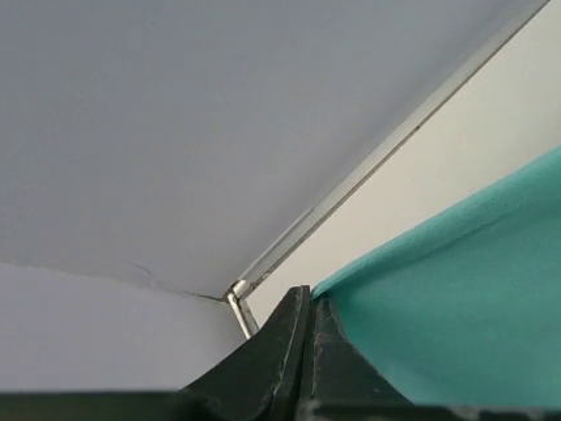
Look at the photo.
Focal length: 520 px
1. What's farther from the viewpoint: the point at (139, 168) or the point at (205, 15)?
The point at (139, 168) sits farther back.
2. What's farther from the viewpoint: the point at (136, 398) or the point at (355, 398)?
The point at (355, 398) sits farther back.
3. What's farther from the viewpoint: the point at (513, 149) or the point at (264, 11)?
The point at (513, 149) sits farther back.
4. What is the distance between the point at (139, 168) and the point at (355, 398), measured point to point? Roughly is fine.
Around 54 centimetres.
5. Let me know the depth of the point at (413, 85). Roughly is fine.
That's 67 centimetres.
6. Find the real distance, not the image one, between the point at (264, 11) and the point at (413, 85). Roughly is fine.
25 centimetres or so.
